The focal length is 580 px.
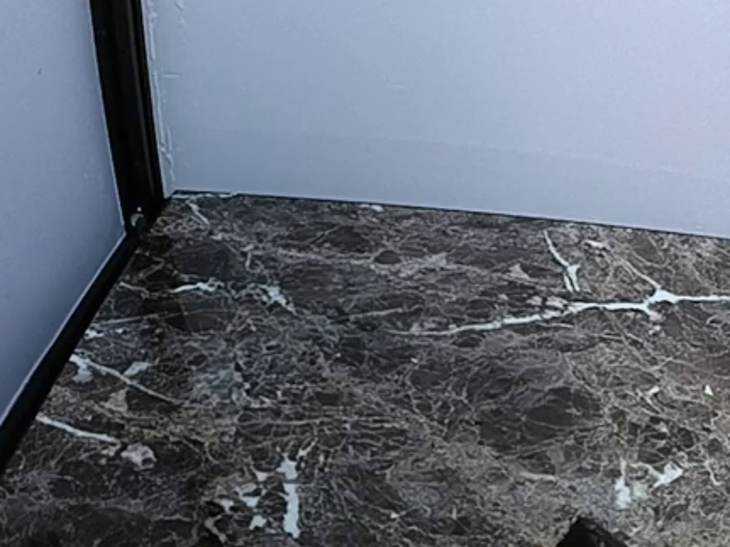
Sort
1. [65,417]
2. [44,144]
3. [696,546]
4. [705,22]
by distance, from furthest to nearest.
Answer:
1. [705,22]
2. [44,144]
3. [65,417]
4. [696,546]

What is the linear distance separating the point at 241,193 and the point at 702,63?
39.1 cm

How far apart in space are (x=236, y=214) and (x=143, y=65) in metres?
0.142

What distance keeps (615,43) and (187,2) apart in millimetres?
319

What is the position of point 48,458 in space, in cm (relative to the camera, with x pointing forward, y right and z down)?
(22.9, -14.3, 8.6)

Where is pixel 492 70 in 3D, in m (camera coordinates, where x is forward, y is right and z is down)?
(0.402, 0.095, -0.147)

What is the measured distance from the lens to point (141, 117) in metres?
0.417

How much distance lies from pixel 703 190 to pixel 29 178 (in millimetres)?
512

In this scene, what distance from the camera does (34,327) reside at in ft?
0.995

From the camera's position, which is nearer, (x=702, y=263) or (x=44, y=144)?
(x=44, y=144)

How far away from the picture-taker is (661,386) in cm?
28.9

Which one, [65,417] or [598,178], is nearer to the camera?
[65,417]

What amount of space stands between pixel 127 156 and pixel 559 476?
38.2 cm

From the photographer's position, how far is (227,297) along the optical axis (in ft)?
1.100

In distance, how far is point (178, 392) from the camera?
0.272 m

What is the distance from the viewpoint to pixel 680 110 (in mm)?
404

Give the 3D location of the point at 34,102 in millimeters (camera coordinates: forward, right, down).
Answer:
(305, -201, -105)

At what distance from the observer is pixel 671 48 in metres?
0.378

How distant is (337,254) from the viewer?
0.377 m

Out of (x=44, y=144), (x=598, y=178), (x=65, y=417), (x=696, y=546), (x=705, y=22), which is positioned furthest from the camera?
(x=598, y=178)

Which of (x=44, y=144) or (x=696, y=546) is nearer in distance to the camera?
(x=696, y=546)

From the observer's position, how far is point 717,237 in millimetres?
466
